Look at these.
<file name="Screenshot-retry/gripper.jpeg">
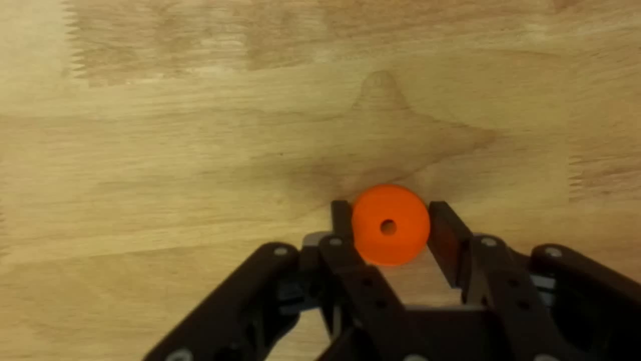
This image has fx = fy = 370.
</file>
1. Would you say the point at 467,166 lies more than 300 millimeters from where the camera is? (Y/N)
N
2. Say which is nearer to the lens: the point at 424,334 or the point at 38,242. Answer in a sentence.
The point at 424,334 sits closer.
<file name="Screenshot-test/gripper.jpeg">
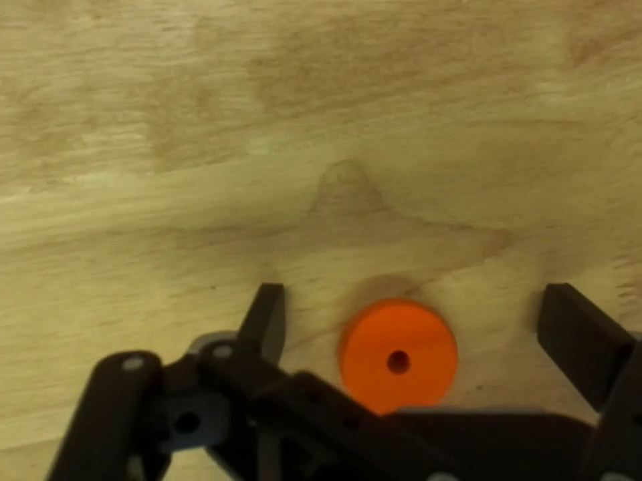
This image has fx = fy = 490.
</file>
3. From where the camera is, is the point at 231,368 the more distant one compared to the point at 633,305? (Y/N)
N
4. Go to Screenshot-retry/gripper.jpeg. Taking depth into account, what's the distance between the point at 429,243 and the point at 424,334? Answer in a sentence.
It comes to 85 millimeters.
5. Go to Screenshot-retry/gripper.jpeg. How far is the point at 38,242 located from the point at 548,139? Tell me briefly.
About 243 millimeters, straight-line.
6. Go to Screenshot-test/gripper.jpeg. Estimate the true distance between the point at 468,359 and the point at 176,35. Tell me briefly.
Somewhere around 140 millimeters.
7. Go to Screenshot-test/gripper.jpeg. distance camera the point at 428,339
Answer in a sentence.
The point at 428,339 sits about 153 millimeters away.
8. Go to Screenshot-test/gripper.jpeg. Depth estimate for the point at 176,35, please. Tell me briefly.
Approximately 152 millimeters.
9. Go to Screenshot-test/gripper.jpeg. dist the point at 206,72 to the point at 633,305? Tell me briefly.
Best guess: 160 millimeters.
